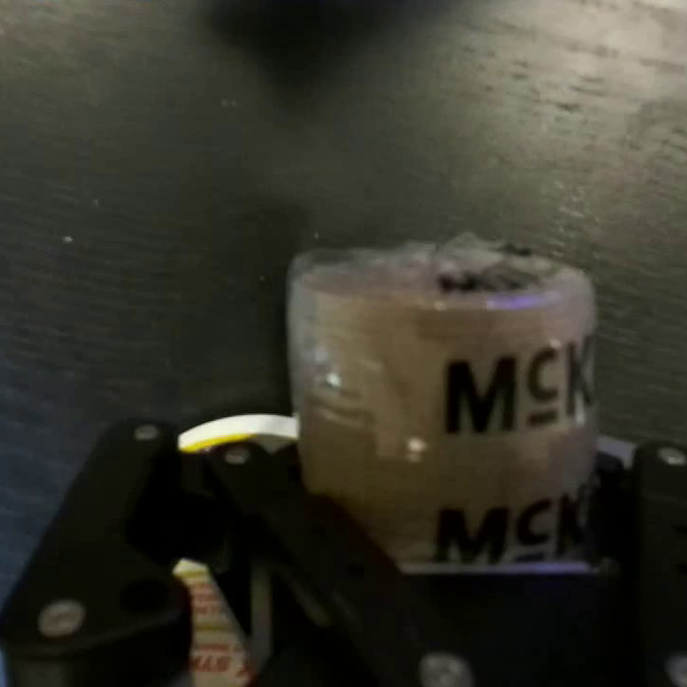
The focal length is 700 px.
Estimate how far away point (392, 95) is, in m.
0.21
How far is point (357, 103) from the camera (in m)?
0.21
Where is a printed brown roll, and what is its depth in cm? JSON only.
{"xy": [445, 330], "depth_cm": 11.6}
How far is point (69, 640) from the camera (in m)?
0.08
